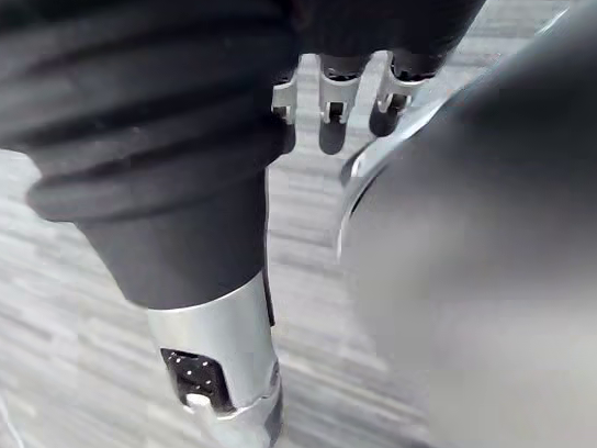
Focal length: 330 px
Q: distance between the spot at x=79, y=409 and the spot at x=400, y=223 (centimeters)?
~131.3 centimeters.

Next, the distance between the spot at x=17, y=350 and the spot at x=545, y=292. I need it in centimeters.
~158.9 centimeters.

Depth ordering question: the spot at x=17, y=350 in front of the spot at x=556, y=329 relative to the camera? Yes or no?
No.

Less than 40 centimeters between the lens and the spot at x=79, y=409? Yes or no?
No.

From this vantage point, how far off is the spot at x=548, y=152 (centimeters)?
~9.2 centimeters.

